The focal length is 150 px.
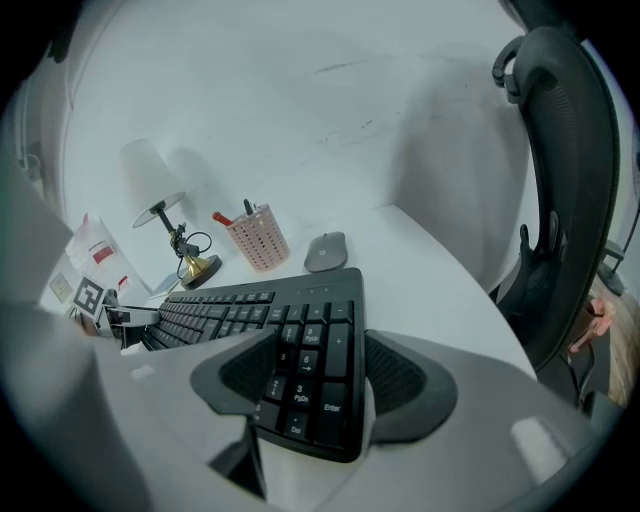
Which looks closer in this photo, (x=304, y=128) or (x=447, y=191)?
(x=304, y=128)

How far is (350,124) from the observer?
247mm

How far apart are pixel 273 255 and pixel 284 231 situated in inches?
5.27

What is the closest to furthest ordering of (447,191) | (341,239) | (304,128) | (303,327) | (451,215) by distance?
(303,327), (341,239), (304,128), (447,191), (451,215)

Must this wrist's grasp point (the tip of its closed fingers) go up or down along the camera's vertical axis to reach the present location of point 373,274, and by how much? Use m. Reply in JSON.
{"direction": "up", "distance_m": 0.028}

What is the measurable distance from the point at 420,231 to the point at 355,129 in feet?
0.78

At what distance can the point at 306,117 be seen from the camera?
242mm

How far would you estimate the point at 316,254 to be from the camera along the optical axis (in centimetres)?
21.5

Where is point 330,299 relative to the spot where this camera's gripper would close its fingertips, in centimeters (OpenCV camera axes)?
(1.5, -1.6, 1.3)

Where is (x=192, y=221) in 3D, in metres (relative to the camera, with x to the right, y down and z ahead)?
(-0.387, -0.097, 0.372)

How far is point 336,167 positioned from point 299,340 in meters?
0.32

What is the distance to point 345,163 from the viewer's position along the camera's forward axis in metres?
0.29

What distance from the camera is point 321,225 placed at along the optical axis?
0.35 metres

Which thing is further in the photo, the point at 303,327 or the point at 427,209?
the point at 427,209

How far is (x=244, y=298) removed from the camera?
13.4 cm

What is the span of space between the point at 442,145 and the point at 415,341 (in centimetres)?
41.3

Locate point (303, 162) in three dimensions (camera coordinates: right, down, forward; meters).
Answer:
(-0.036, -0.194, 0.293)

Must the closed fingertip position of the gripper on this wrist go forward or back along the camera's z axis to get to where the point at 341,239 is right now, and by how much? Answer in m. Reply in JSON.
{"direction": "forward", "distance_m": 0.123}

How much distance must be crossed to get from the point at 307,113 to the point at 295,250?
280 millimetres

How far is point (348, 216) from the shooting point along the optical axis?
34.9 cm

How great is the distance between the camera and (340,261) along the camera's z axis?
18.7cm

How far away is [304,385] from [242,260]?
1.065ft

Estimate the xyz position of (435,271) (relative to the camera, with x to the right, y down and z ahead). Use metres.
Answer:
(0.126, 0.020, 0.142)

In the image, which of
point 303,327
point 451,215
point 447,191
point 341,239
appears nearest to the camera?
point 303,327

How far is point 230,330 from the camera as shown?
0.381ft

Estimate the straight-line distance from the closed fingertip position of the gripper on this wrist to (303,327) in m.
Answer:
0.008

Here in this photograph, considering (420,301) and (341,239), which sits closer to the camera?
(420,301)
